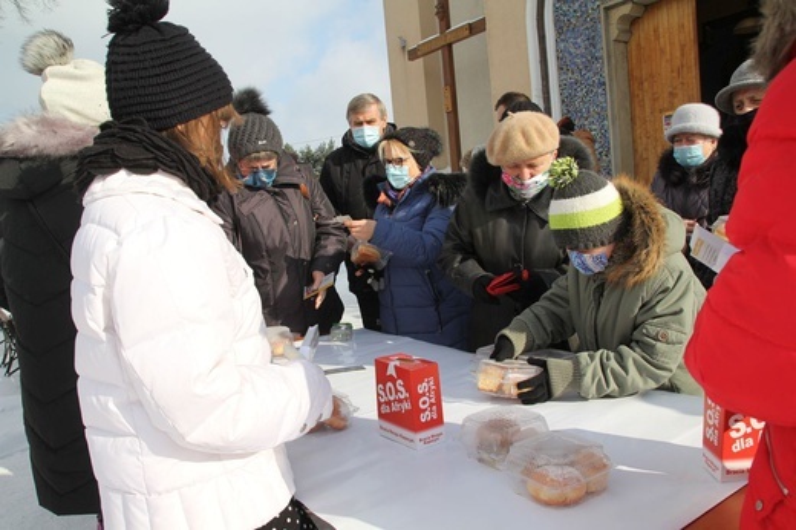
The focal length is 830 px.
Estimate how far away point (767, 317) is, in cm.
129.3
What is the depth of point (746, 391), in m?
1.343
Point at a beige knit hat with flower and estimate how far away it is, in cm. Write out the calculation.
Location: (522, 138)
Endpoints: (487, 152), (556, 126)
Size in pixels = √((556 − 487)² + (152 − 126)²) = 74 px
Real size ≈ 25.0 cm
Depth = focal length × real size ÷ size in pixels = 830 × 25.0 ÷ 74 = 280.4 cm
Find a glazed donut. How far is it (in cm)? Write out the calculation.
Location: (556, 484)
Endpoints: (527, 481), (585, 487)
Size in pixels = √((585 − 527)² + (487 − 481)²) = 58 px
Real size ≈ 11.8 cm
Depth = focal length × real size ÷ size in pixels = 830 × 11.8 ÷ 58 = 168.9 cm
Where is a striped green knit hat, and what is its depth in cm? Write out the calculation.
Location: (582, 207)
Endpoints: (561, 158), (599, 245)
Size in pixels = √((599 − 561)² + (245 − 158)²) = 95 px
Real size ≈ 25.2 cm
Depth = focal length × real size ÷ size in pixels = 830 × 25.2 ÷ 95 = 220.2 cm
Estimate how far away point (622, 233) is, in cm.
220.9
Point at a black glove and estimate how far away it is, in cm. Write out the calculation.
Location: (535, 385)
Endpoints: (531, 403), (541, 357)
Size in pixels = √((541 − 531)² + (403 − 357)²) = 47 px
Real size ≈ 12.2 cm
Depth = focal length × real size ÷ size in pixels = 830 × 12.2 ÷ 47 = 215.4 cm
